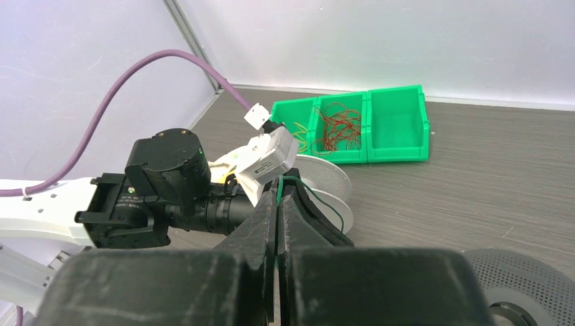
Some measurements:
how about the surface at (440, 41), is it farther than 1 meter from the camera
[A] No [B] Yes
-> A
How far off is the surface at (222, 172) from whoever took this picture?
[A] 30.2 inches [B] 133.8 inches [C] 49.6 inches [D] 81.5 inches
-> A
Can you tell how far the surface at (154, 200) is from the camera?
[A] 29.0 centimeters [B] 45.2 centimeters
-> A
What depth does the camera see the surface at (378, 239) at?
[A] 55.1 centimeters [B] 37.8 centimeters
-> A
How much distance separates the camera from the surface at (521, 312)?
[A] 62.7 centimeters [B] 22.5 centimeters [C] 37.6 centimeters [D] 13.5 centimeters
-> C
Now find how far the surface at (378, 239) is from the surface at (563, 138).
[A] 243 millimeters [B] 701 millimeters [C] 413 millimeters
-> C
